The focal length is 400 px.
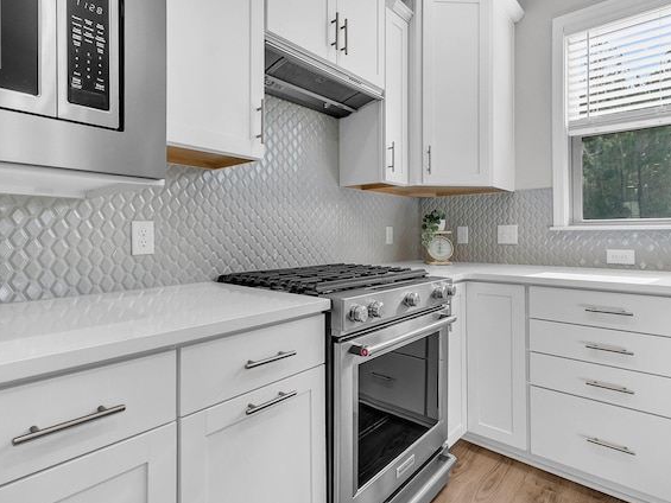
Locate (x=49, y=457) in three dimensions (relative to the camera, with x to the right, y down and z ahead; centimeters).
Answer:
(-51, 37, 71)

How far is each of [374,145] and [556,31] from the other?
141 cm

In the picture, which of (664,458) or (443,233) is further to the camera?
(443,233)

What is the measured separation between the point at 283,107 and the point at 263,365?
136 cm

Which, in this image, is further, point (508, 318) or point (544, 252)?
point (544, 252)

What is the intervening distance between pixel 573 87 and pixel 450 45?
31.9 inches

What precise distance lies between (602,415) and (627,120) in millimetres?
1620

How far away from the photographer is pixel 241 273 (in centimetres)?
176

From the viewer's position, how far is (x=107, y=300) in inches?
48.5

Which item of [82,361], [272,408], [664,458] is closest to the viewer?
[82,361]

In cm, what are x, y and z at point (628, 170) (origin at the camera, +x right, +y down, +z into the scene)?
(171, -47, 231)

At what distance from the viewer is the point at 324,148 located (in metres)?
2.22

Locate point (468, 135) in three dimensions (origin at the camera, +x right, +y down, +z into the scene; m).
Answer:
(0.78, -0.68, 2.32)

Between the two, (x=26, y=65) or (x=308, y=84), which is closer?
(x=26, y=65)

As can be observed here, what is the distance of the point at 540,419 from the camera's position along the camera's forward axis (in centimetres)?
190

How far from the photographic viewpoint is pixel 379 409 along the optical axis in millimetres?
1471

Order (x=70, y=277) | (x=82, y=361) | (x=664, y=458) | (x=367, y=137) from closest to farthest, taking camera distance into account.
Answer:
1. (x=82, y=361)
2. (x=70, y=277)
3. (x=664, y=458)
4. (x=367, y=137)

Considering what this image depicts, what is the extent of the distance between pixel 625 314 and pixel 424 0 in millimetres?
1918

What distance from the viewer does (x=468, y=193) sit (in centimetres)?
276

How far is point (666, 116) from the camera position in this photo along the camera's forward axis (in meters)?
2.12

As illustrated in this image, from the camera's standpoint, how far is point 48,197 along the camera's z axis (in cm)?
128

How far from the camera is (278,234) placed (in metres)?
1.98

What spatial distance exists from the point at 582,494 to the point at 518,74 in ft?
7.85
